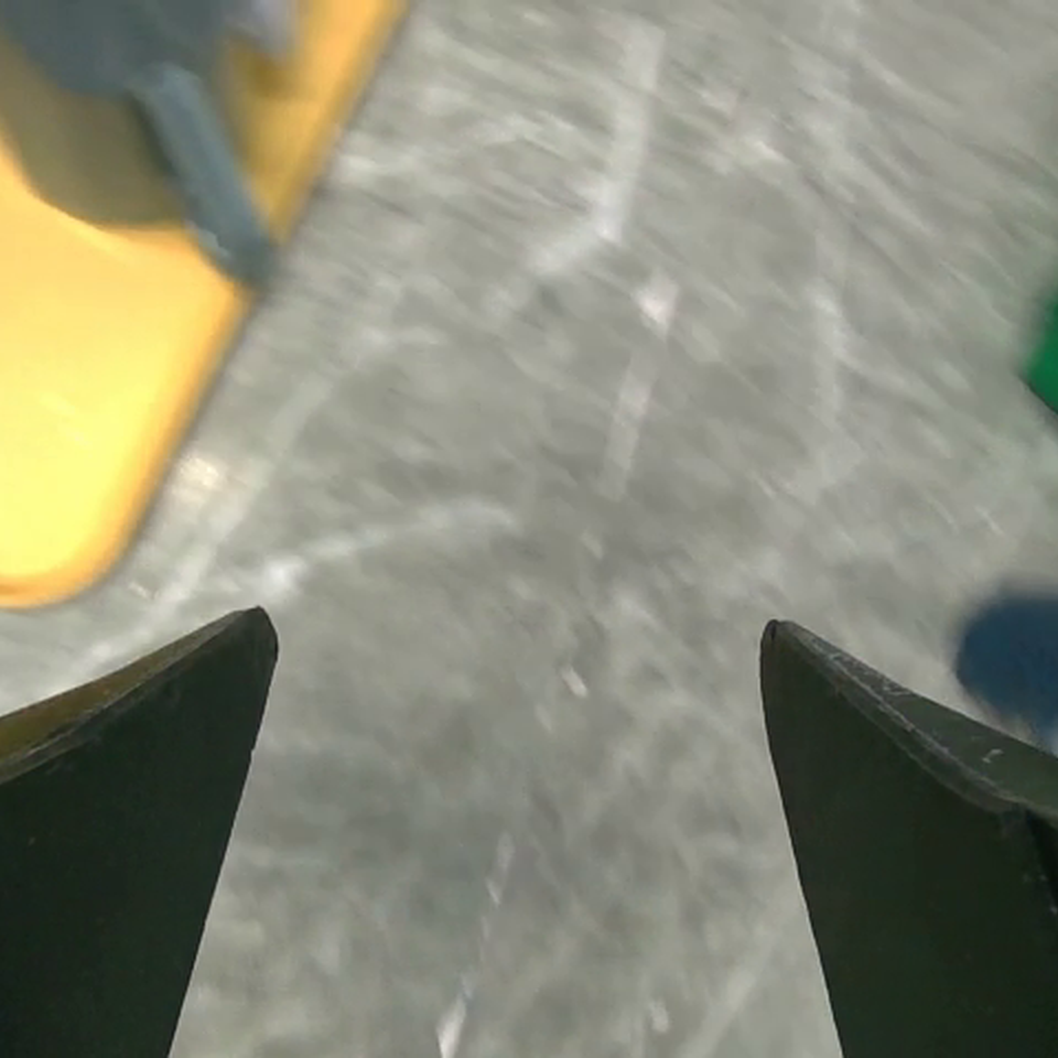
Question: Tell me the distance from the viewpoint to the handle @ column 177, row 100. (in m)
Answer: 0.227 metres

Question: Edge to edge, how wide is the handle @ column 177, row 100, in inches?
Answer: 0.7 inches

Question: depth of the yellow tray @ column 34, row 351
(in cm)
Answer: 28.3 centimetres

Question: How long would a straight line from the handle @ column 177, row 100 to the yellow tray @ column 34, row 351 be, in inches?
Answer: 4.2 inches

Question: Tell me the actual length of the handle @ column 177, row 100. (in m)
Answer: 0.071 metres

